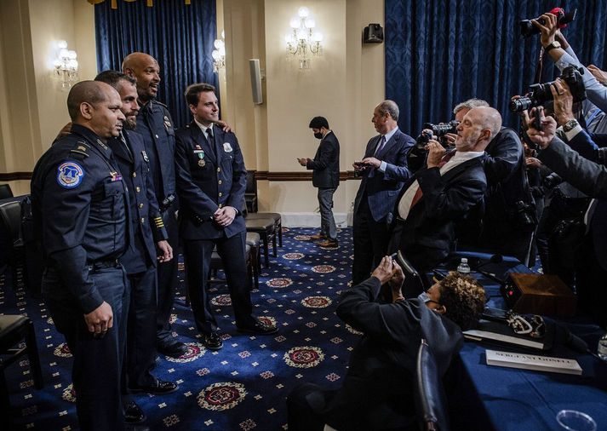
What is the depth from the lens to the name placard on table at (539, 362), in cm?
133.0
